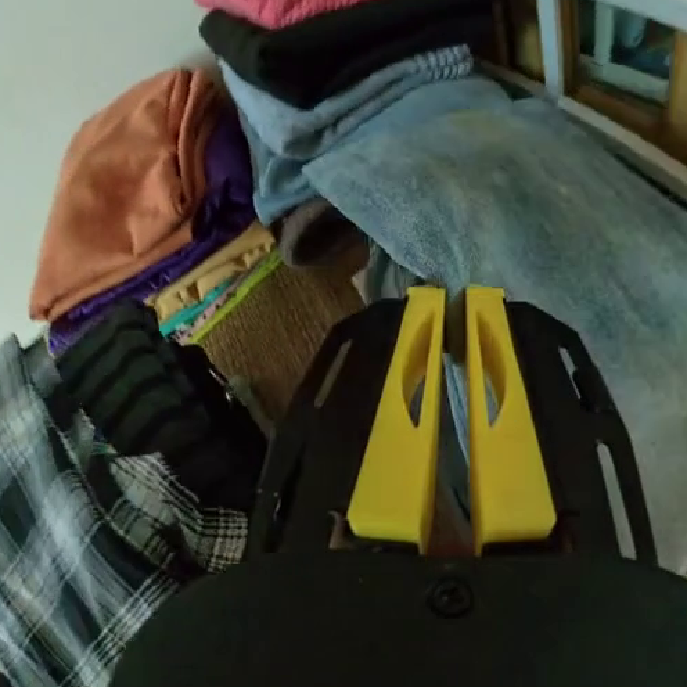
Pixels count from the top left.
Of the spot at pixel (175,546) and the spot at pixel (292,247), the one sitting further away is the spot at pixel (292,247).
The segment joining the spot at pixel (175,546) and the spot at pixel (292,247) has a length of 15.2 inches.
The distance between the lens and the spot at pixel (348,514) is 2.6 inches.
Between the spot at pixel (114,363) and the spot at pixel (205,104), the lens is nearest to the spot at pixel (114,363).
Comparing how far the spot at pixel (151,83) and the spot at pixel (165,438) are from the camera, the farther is the spot at pixel (151,83).
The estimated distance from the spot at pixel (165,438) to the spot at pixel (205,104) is 21.7 inches.
